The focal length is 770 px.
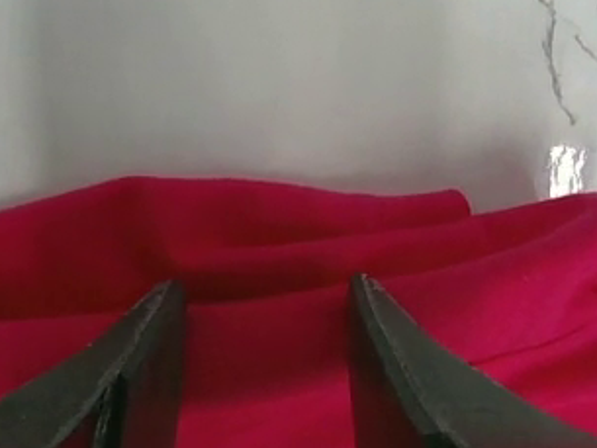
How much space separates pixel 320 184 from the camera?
174 mm

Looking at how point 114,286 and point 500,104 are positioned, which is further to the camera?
point 500,104

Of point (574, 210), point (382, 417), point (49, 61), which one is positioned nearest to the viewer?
point (382, 417)

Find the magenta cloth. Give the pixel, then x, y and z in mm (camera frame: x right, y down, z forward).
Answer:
(261, 218), at (-8, -1, 163)

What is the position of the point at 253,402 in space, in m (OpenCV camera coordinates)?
(-0.010, 0.037, 0.162)

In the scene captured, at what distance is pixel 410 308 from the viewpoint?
159 millimetres

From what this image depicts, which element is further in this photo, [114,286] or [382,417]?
[114,286]

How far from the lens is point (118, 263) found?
157 millimetres

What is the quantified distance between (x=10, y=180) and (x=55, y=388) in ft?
0.25

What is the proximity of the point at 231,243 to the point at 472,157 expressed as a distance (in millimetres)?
62

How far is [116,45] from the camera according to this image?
15.5 cm

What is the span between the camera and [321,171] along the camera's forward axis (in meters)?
0.17

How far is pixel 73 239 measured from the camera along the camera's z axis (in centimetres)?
15.5

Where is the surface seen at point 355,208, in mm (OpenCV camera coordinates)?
(12, -4, 169)

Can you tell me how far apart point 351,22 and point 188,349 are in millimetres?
78

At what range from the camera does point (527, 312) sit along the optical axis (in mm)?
166

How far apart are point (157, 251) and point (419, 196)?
0.06 metres

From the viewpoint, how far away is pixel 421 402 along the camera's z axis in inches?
3.48
